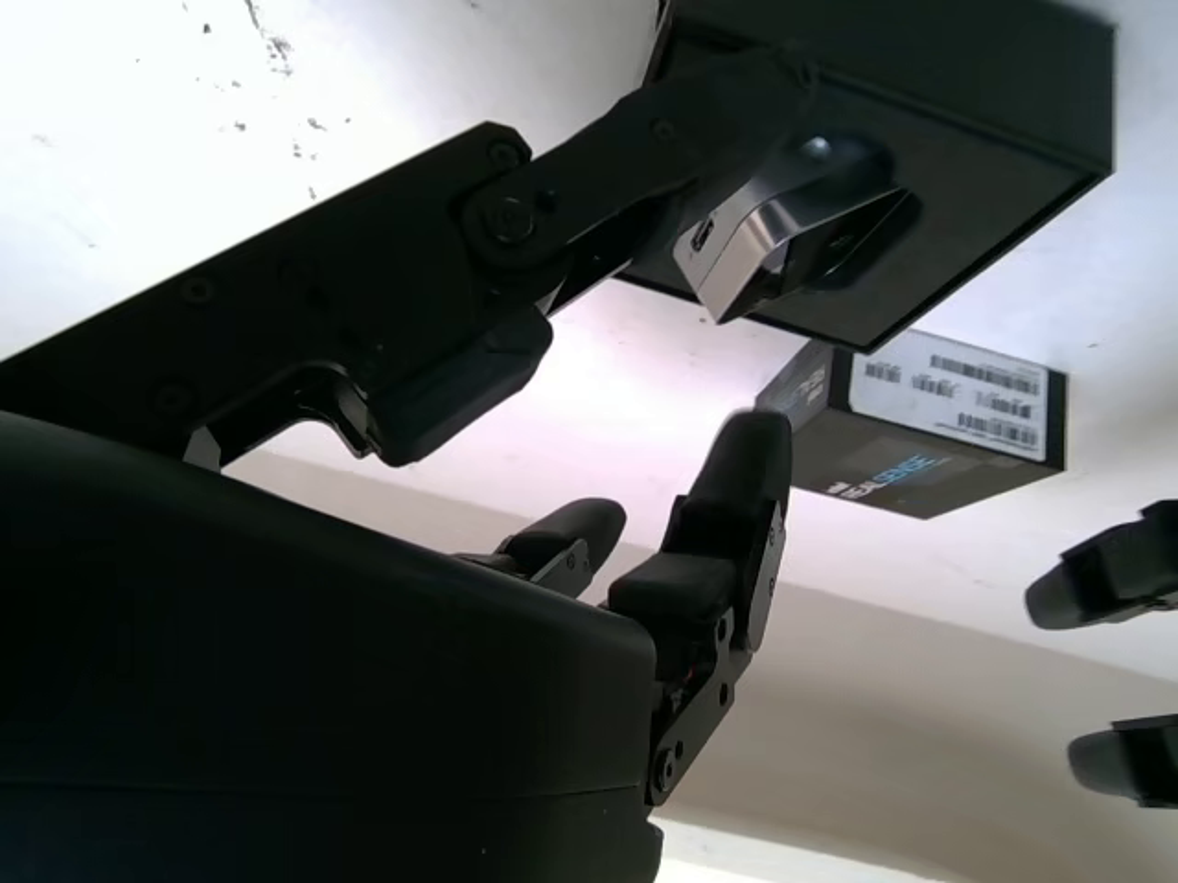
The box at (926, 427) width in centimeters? 11 centimetres
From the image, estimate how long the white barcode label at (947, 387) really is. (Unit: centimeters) 7 centimetres
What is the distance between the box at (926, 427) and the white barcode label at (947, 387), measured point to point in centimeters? 2 centimetres
